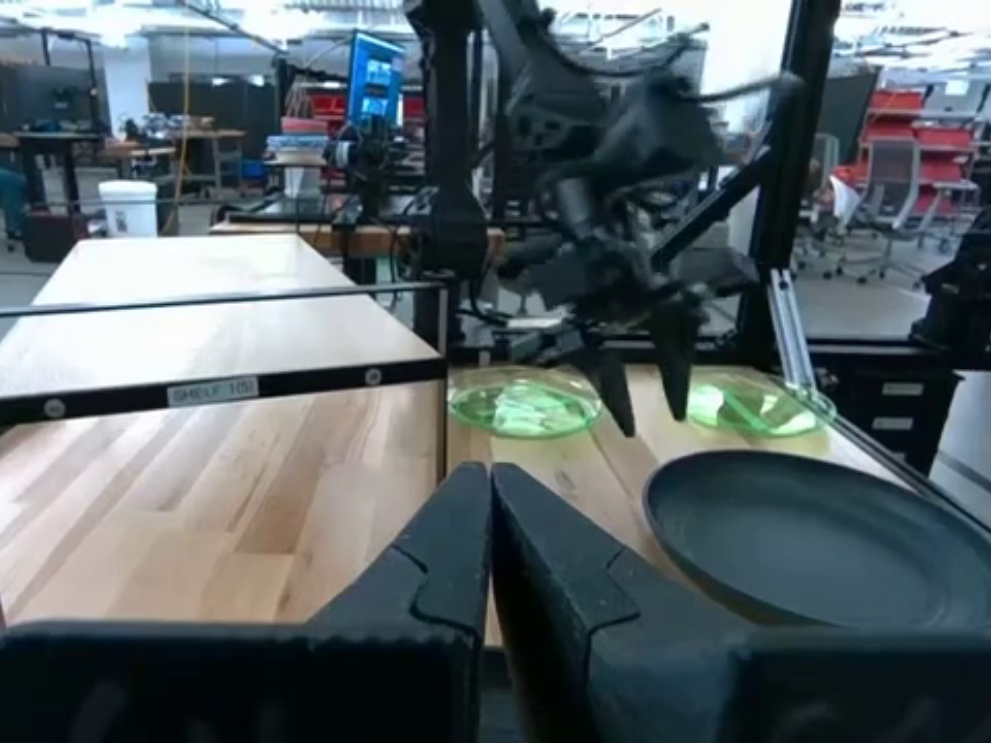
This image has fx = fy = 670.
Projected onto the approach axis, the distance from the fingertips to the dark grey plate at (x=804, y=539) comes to 27.8 cm.
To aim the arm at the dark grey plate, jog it 23.2 cm to the right and 19.4 cm down.
